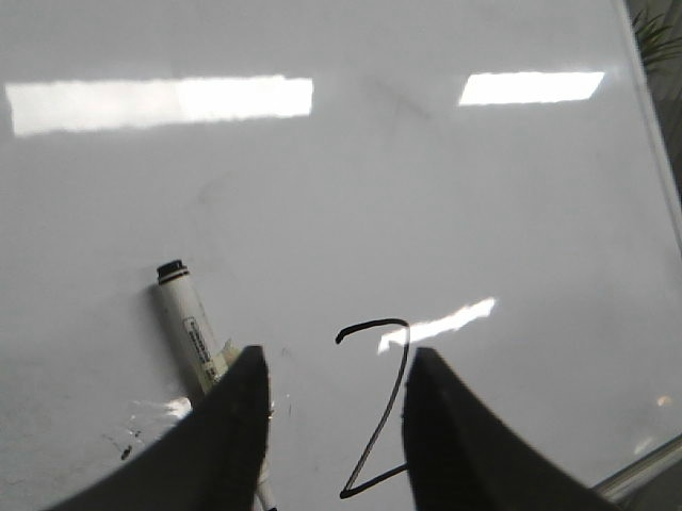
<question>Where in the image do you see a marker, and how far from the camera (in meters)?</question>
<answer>(190, 325), 0.260 m</answer>
